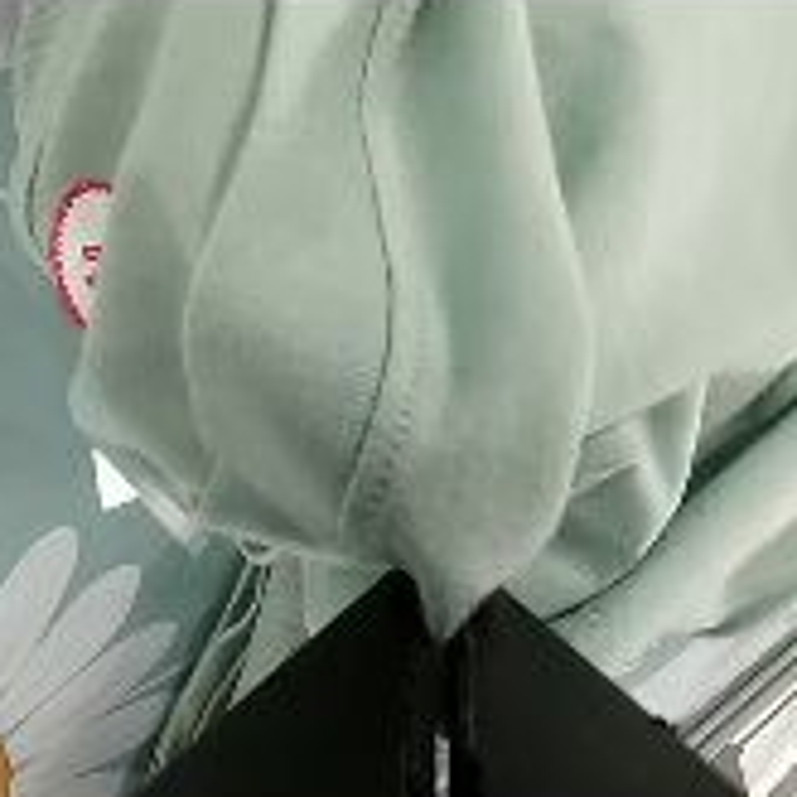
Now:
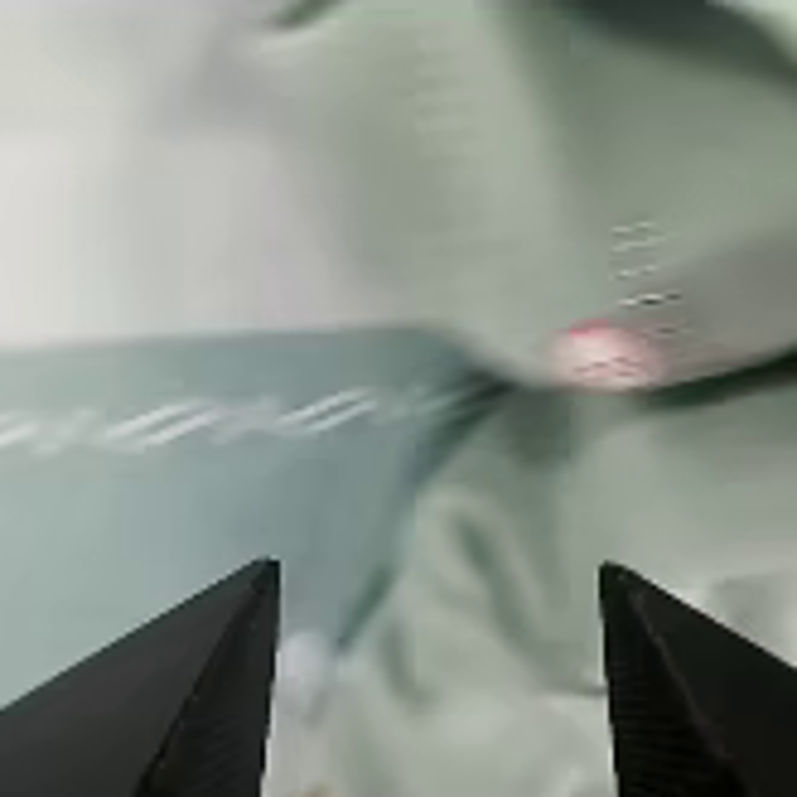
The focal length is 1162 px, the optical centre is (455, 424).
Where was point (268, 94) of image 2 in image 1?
out of view
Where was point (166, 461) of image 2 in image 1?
out of view
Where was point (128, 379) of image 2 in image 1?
out of view
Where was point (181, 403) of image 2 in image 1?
out of view
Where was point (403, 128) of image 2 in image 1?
out of view
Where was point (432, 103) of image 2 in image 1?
out of view
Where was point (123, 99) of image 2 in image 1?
out of view
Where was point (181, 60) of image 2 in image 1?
out of view
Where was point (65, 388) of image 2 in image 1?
out of view
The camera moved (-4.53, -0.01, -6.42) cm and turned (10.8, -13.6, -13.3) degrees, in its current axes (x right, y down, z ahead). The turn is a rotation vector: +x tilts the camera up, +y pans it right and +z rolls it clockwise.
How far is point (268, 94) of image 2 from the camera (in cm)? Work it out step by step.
In image 1: out of view, so can't triangulate
Estimated depth ~ 21.8 cm
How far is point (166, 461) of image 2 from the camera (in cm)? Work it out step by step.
In image 1: out of view, so can't triangulate
Estimated depth ~ 23.4 cm
